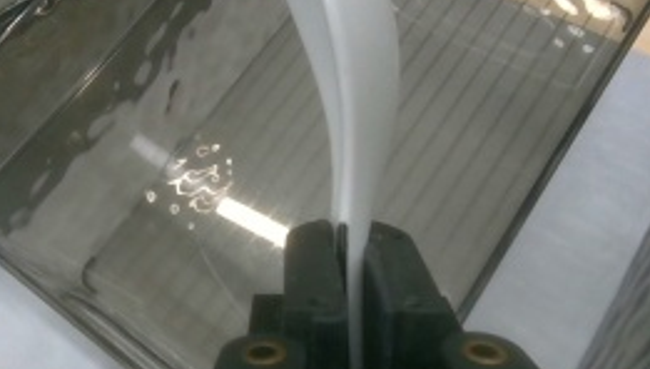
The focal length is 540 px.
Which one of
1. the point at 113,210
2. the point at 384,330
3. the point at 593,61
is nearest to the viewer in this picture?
the point at 384,330

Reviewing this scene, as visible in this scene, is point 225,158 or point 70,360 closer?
point 70,360

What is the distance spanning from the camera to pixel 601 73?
0.261 meters

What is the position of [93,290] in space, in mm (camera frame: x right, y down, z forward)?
(-105, 48, 236)

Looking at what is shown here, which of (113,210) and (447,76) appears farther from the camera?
(447,76)

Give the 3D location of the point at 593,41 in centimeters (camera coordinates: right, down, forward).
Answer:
(12.7, -6.7, 26.9)

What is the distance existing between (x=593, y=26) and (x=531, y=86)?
0.045 m

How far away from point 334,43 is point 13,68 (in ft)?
0.578

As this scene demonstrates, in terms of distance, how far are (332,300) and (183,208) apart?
7.27 inches

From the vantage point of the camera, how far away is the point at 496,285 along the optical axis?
224 mm

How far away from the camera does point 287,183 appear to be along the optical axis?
25.1 centimetres

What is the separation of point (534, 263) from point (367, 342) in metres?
0.163

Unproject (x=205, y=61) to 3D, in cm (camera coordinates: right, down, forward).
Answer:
(-5.5, -5.6, 24.8)

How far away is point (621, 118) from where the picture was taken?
251mm

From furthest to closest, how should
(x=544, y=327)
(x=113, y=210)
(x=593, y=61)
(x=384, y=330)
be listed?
(x=593, y=61) > (x=113, y=210) > (x=544, y=327) > (x=384, y=330)

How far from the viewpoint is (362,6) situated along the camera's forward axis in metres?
0.094

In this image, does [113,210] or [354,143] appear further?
[113,210]

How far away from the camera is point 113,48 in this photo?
20.1cm

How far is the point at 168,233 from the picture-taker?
0.245 m

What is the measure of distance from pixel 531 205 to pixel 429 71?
3.22 inches

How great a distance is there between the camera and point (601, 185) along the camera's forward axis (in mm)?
239

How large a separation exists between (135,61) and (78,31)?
0.043m

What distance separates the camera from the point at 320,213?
0.244m
